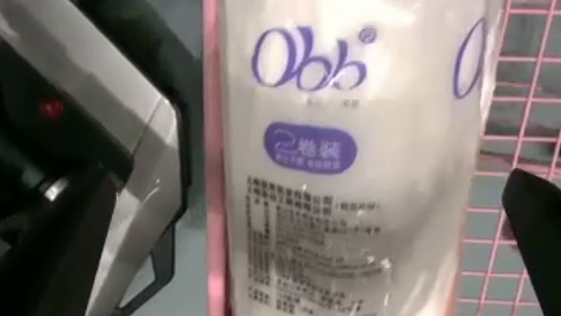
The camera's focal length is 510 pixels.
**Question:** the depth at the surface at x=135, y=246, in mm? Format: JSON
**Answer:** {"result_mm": 730}

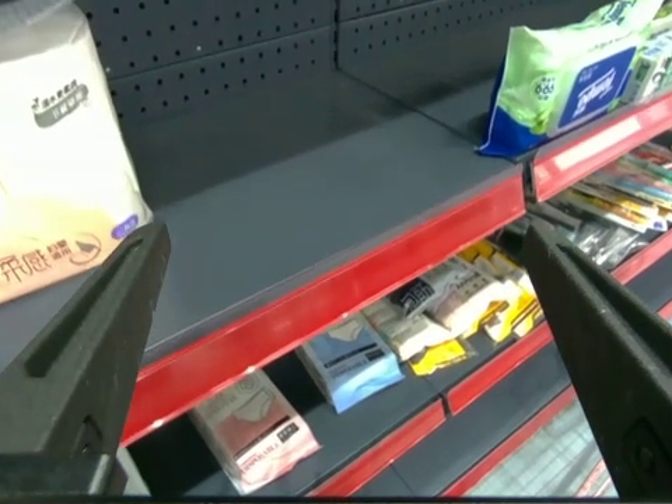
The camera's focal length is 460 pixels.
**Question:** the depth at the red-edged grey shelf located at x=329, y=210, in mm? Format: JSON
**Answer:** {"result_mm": 388}

